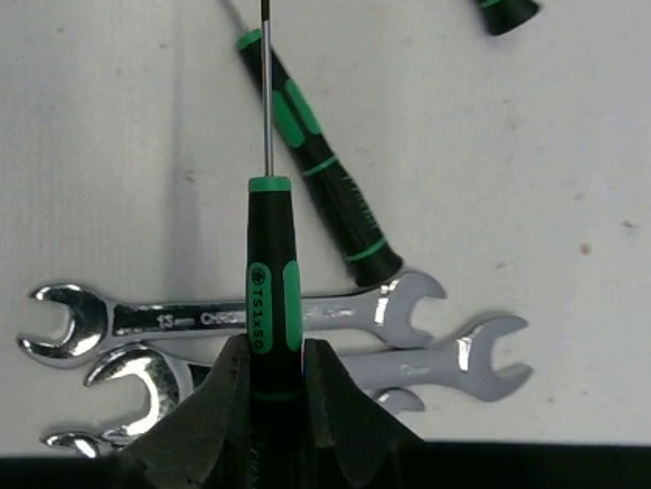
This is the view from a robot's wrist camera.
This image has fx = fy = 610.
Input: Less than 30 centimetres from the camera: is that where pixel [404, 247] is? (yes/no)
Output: Yes
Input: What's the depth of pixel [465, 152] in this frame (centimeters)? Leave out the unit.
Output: 24.9
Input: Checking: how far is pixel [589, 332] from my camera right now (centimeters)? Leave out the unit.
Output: 29.2
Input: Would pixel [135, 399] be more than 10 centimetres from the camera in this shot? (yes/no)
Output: Yes
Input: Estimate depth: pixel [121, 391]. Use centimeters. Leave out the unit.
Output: 20.6
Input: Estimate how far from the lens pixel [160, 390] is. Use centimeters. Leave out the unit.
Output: 21.0
